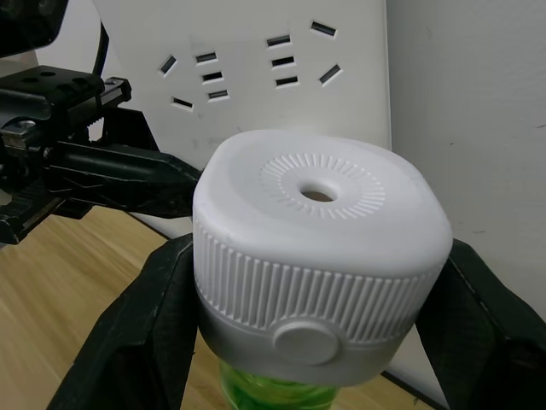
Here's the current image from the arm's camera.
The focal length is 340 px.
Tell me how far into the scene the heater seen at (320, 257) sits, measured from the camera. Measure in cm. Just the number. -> 5.9
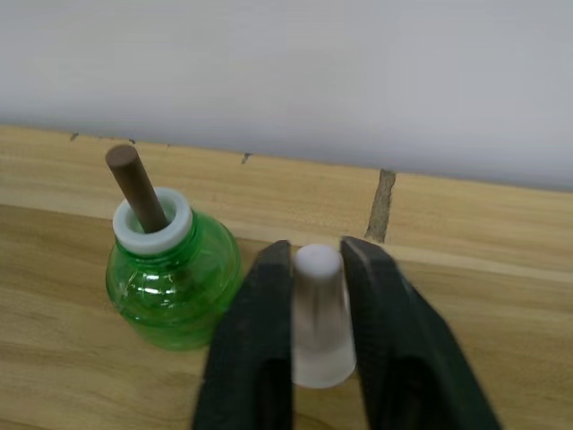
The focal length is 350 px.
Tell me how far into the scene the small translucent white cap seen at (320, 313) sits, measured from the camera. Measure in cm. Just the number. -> 9.5
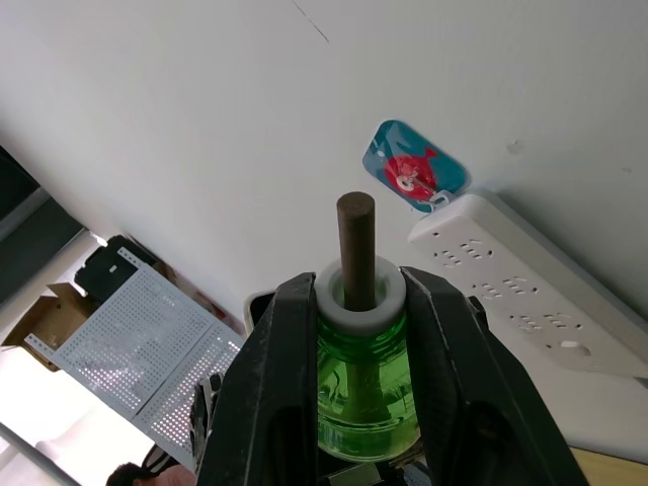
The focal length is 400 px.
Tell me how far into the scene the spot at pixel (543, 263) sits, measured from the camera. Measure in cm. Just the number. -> 22.0
